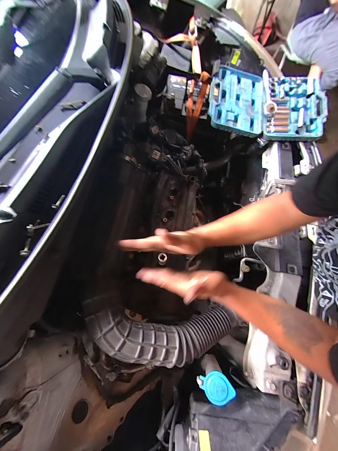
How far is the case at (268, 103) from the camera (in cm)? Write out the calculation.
Endpoints: (209, 97), (327, 113)
Real size ≈ 42.6 cm
Size in the image = √((327 − 209)² + (113 − 97)²) = 119 px
Focal length ≈ 150 px
Depth = focal length × real size / size in the image = 150 × 42.6 / 119 = 53.7 cm
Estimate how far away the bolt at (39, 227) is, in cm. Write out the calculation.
Endpoints: (26, 226), (49, 225)
Real size ≈ 3.8 cm
Size in the image = √((49 − 26)² + (226 − 225)²) = 23 px
Depth = focal length × real size / size in the image = 150 × 3.8 / 23 = 24.8 cm
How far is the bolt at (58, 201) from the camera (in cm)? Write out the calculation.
Endpoints: (52, 208), (65, 195)
Real size ≈ 3.1 cm
Size in the image = √((65 − 52)² + (208 − 195)²) = 18 px
Depth = focal length × real size / size in the image = 150 × 3.1 / 18 = 25.8 cm
